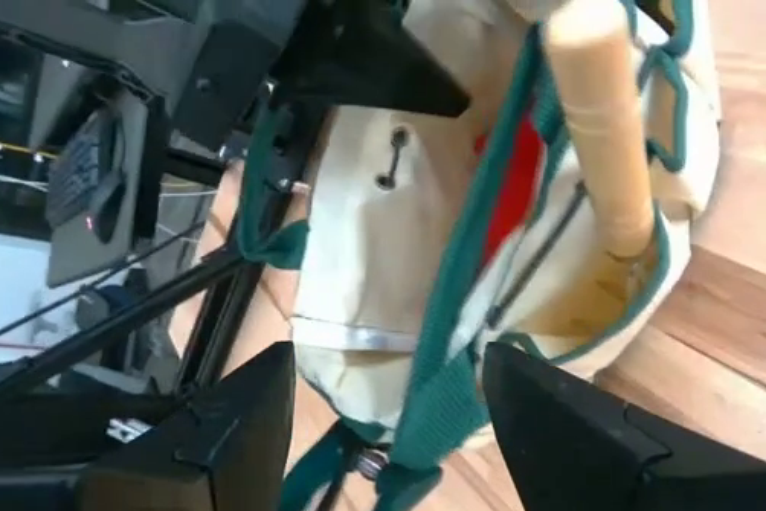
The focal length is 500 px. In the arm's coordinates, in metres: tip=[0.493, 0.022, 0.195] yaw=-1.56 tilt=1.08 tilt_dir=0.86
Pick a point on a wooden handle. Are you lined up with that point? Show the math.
Wooden handle: pixel (605, 145)
Going straight down, the gripper lands at: (729, 385)
Error right in the picture: about 0.030 m (measured in the arm's xy plane; from this camera angle, the point appears left of the landing spot)
Error up in the picture: about 0.055 m
Picture right, in the arm's axes = (cos(yaw), sin(yaw)) = (cos(-1.56), sin(-1.56)) = (0.011, -1.000)
Picture up, in the arm's axes = (-sin(yaw), cos(yaw)) = (1.000, 0.011)
Move = error right * picture right + error up * picture up = 0.030 * (0.011, -1.000) + 0.055 * (1.000, 0.011) = (0.055, -0.029) m
Goal = tip + move = (0.493, 0.022) + (0.055, -0.029) = (0.548, -0.007) m
Length of the move = sqrt(0.055^2 + (-0.029)^2) = 0.062 m
Lined up (within 0.02 m)? 0.062 >= 0.02, so no
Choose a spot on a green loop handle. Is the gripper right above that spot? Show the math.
Green loop handle: pixel (457, 366)
Going straight down, the gripper lands at: (729, 385)
Error right in the picture: about -0.033 m
Error up in the picture: about 0.003 m
Picture right, in the arm's axes = (cos(yaw), sin(yaw)) = (cos(-1.56), sin(-1.56)) = (0.011, -1.000)
Picture up, in the arm's axes = (-sin(yaw), cos(yaw)) = (1.000, 0.011)
Move = error right * picture right + error up * picture up = -0.033 * (0.011, -1.000) + 0.003 * (1.000, 0.011) = (0.003, 0.033) m
Goal = tip + move = (0.493, 0.022) + (0.003, 0.033) = (0.496, 0.055) m
Length of the move = sqrt(0.003^2 + 0.033^2) = 0.033 m
Lined up (within 0.02 m)? 0.033 >= 0.02, so no
